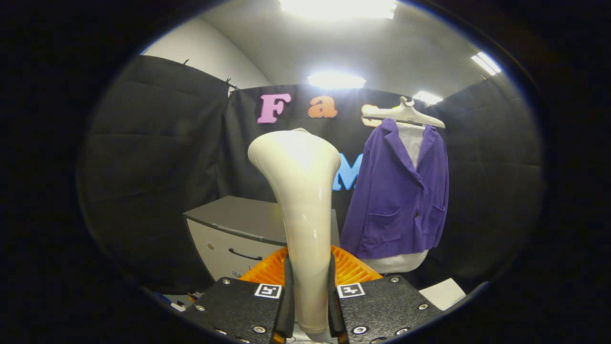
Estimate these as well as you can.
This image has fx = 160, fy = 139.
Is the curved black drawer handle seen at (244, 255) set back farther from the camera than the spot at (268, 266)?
Yes
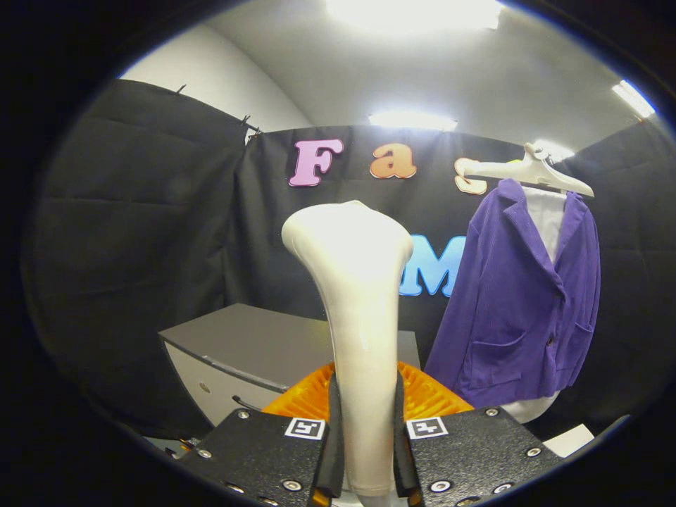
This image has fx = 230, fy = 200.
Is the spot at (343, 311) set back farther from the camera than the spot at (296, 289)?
No
